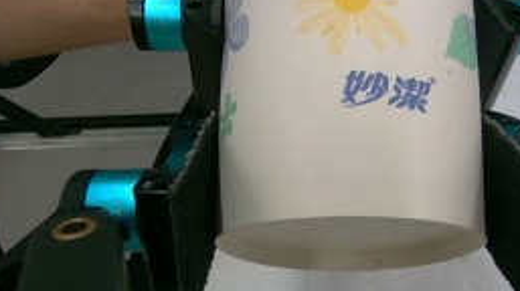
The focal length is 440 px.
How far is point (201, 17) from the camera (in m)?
0.118
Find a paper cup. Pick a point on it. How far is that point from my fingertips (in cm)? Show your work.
Where the fingertips would meet: at (343, 200), depth ~ 11.2 cm
Paper cup: at (353, 144), depth ~ 7.7 cm
Forward = object depth - fingertip depth = 7.7 - 11.2 = -3.5 cm
Right of the fingertips ~ -0.1 cm
Down from the fingertips ~ -1.2 cm
Total distance = sqrt(forward**2 + right**2 + down**2) = sqrt((-3.5)**2 + (-0.1)**2 + (-1.2)**2) = 3.7 cm
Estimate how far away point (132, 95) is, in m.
1.740
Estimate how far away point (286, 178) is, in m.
0.078
